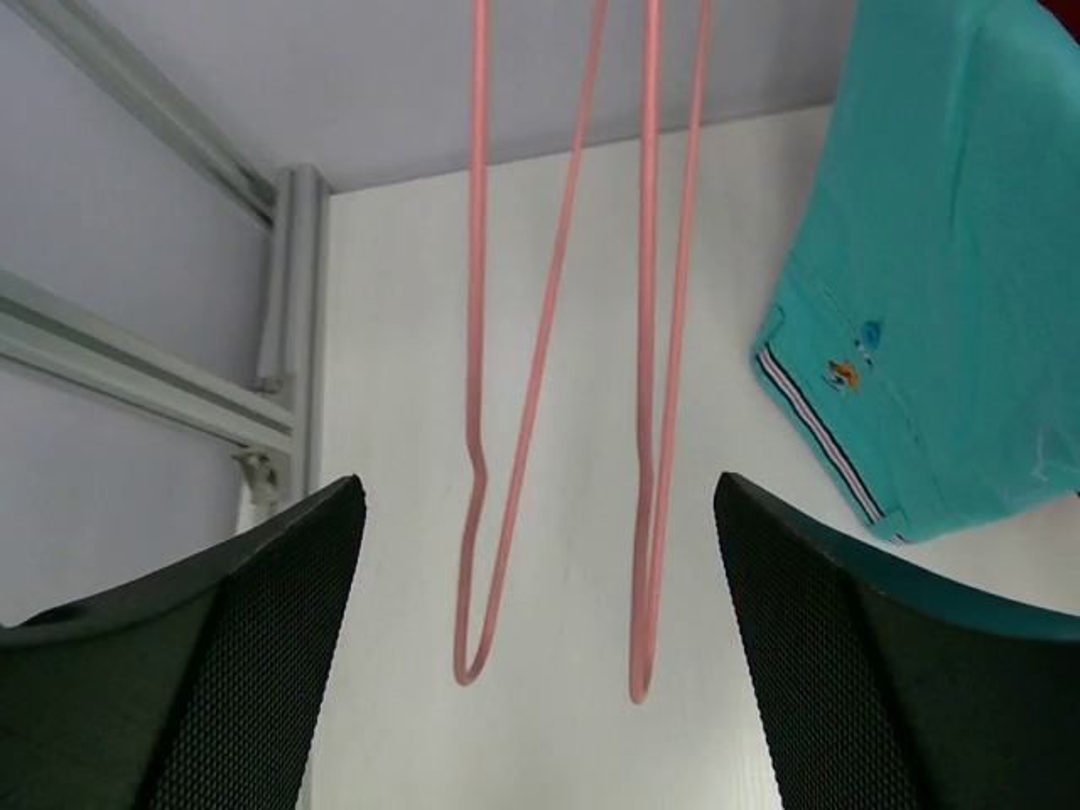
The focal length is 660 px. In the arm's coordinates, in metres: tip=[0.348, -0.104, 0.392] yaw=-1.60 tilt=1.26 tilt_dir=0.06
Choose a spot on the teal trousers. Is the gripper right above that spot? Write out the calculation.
Teal trousers: at (945, 304)
Where the gripper would land: (671, 609)
Offset right in the picture ≈ 0.159 m
Offset up in the picture ≈ 0.128 m
Picture right, in the arm's axes = (cos(yaw), sin(yaw)) = (cos(-1.60), sin(-1.60)) = (-0.029, -1.000)
Picture up, in the arm's axes = (-sin(yaw), cos(yaw)) = (1.000, -0.029)
Move = offset right * picture right + offset up * picture up = 0.159 * (-0.029, -1.000) + 0.128 * (1.000, -0.029) = (0.123, -0.163) m
Target = tip + move = (0.348, -0.104) + (0.123, -0.163) = (0.471, -0.267) m
Distance to move = sqrt(0.123^2 + (-0.163)^2) = 0.204 m
Lined up (within 0.02 m)? 0.204 >= 0.02, so no
